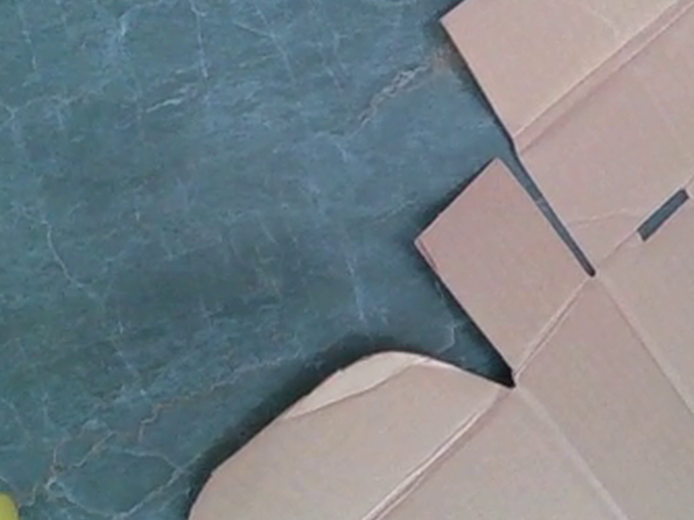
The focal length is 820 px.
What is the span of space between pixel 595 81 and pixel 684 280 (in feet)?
0.215

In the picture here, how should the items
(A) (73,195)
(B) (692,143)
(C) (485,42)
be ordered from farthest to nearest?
(B) (692,143) > (C) (485,42) > (A) (73,195)

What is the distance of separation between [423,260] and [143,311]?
0.070 meters

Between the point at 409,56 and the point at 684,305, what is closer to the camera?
the point at 409,56

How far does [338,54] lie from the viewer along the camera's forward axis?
0.655ft

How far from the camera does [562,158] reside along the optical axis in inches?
8.63

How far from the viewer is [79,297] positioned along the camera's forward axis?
191 mm

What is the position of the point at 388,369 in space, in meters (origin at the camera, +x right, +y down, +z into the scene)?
(0.011, 0.028, 0.213)

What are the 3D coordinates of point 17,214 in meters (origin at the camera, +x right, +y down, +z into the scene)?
(-0.072, -0.010, 0.185)

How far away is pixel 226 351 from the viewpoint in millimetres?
202

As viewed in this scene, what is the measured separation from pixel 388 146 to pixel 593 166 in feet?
0.199

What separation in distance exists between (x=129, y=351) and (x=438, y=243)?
0.080 metres

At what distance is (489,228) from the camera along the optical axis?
8.48 inches

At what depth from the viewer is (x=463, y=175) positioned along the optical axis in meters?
0.212

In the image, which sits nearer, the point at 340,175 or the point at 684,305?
the point at 340,175

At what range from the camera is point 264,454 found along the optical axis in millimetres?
206

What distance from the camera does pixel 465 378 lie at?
0.219 m

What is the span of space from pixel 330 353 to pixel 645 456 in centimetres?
10.3

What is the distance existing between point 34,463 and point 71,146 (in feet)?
0.237

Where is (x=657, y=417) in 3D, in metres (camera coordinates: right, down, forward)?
(0.092, 0.047, 0.238)

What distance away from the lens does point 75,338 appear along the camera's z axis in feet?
0.630

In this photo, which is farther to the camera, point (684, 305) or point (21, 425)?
point (684, 305)

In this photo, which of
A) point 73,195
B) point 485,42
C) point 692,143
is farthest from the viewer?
point 692,143
